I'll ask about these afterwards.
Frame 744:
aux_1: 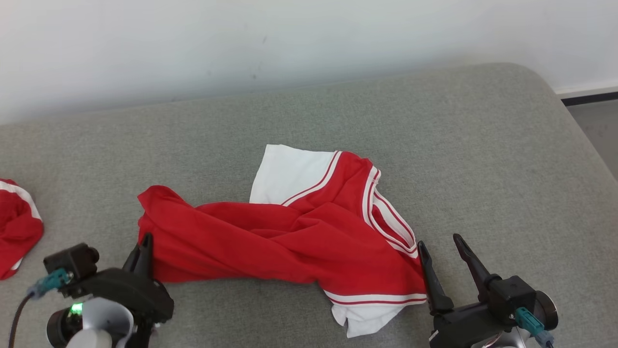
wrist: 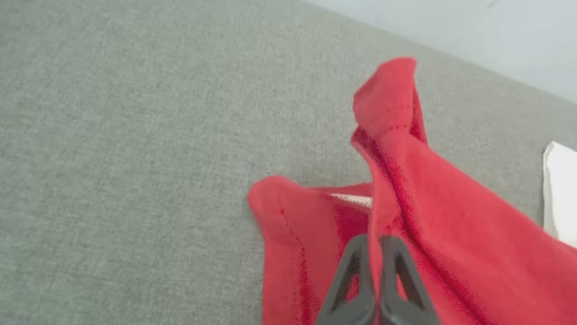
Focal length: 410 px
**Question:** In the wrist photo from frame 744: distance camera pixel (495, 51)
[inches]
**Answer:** 20.9 inches

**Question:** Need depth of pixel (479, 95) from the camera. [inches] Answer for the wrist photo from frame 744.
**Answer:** 12.7 inches

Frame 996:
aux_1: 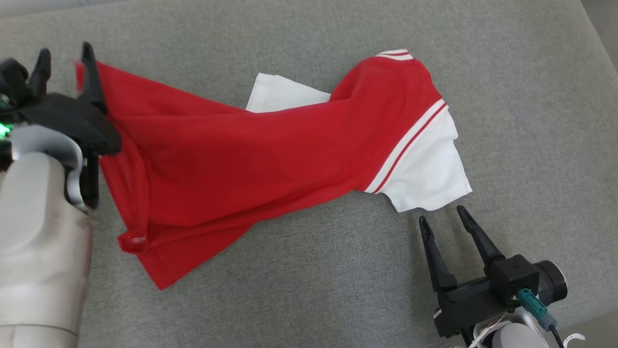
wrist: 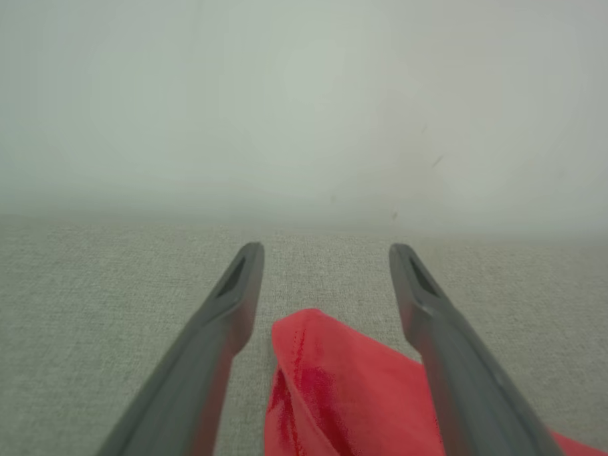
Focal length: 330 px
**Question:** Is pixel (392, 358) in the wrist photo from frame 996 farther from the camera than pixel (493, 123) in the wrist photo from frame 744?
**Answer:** no

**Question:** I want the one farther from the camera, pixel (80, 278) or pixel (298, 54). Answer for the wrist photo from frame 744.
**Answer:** pixel (298, 54)

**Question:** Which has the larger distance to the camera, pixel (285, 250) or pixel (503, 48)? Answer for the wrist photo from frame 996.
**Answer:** pixel (503, 48)

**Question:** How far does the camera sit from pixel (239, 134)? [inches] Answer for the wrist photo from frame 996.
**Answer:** 14.3 inches

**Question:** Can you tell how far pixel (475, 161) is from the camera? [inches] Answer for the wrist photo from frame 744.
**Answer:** 9.8 inches

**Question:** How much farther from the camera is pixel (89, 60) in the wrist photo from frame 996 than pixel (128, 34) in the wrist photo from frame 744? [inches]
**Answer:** 2.4 inches

